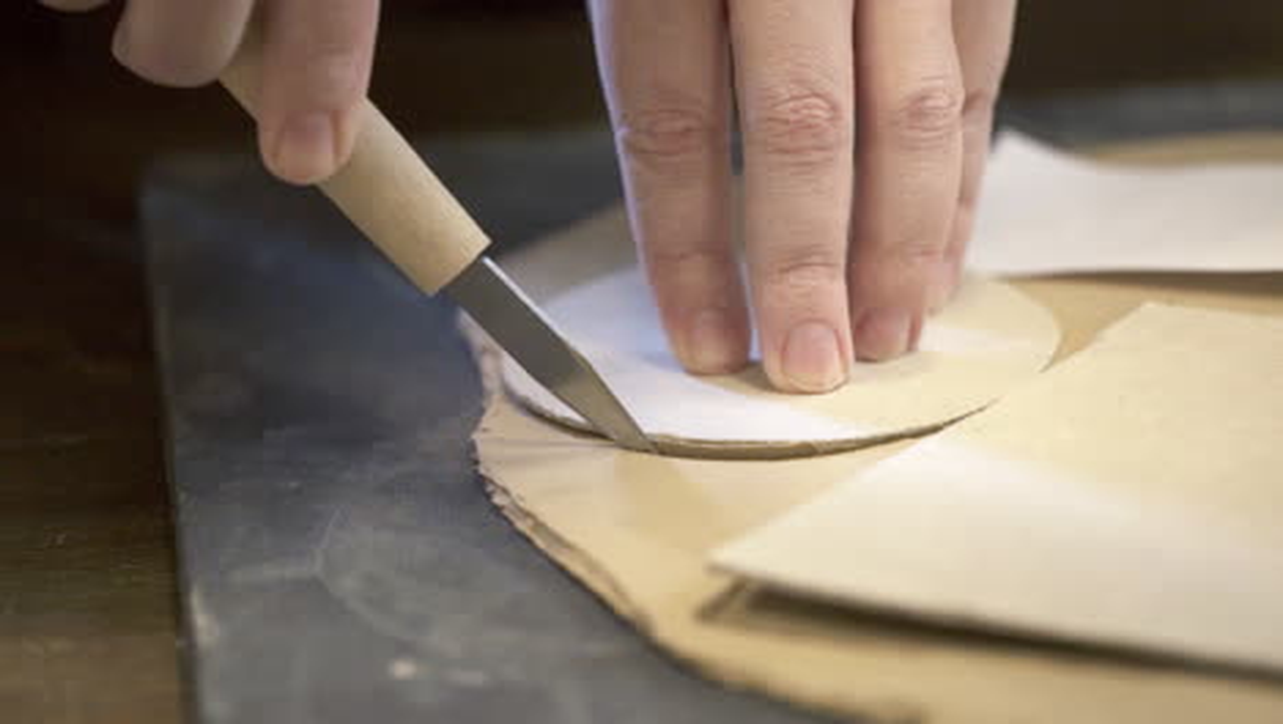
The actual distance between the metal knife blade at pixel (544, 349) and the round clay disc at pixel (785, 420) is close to 0.044 metres.
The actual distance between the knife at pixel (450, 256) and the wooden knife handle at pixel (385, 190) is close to 0.016 metres.
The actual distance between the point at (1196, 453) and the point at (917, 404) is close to 0.055 metres.
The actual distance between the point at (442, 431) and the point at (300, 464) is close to 0.028 metres.
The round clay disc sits 0.439 metres from the camera.
